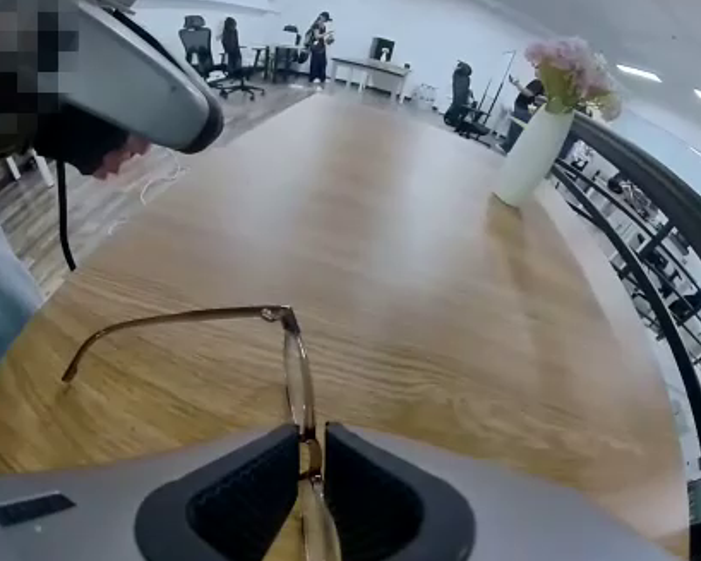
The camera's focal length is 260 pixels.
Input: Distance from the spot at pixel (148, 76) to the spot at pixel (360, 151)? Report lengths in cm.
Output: 39.2 cm
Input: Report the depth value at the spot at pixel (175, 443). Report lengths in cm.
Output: The camera is 10.1 cm from the spot at pixel (175, 443).
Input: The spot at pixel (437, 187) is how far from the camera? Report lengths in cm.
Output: Maybe 39.1 cm.
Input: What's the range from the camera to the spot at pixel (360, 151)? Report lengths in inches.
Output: Looks like 16.2 in.
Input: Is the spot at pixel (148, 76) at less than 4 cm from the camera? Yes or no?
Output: no
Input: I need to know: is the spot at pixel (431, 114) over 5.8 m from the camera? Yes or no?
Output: no
